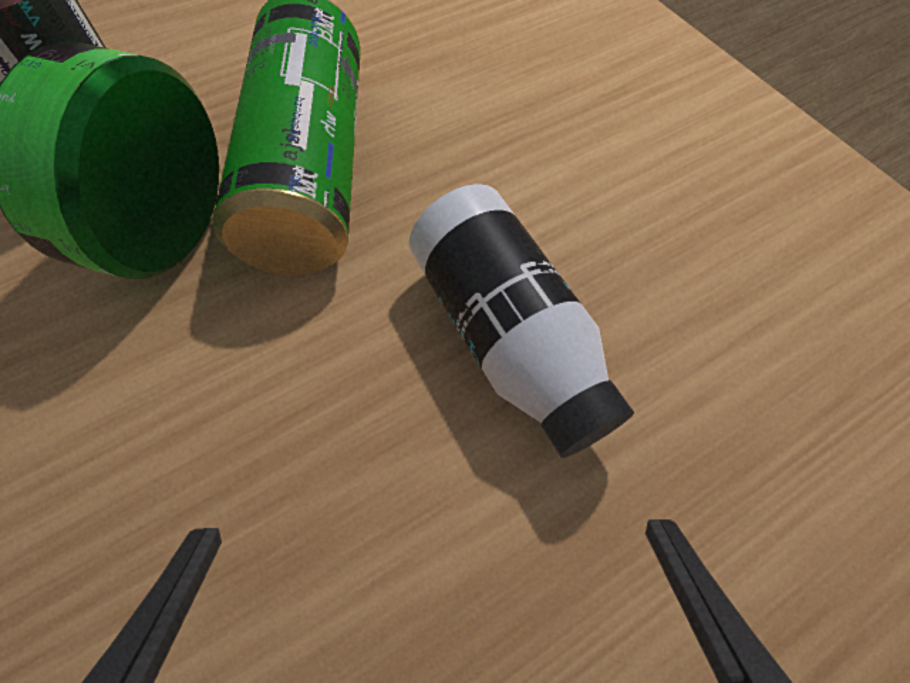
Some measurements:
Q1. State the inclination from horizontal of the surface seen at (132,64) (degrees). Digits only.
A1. 52

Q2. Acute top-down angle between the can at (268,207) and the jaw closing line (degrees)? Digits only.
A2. 89

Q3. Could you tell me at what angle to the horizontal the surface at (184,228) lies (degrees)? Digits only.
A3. 90

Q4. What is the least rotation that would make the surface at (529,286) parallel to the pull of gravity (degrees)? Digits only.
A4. 87

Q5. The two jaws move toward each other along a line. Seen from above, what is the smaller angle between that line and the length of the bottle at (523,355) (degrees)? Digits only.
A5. 63

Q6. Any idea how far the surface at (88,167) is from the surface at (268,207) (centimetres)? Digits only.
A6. 5.7

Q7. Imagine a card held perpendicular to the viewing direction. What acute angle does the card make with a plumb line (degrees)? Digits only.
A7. 63

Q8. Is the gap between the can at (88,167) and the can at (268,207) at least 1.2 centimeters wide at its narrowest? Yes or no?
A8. No

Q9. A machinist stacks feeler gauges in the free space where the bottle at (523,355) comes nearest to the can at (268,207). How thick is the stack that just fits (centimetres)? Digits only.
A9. 2.6

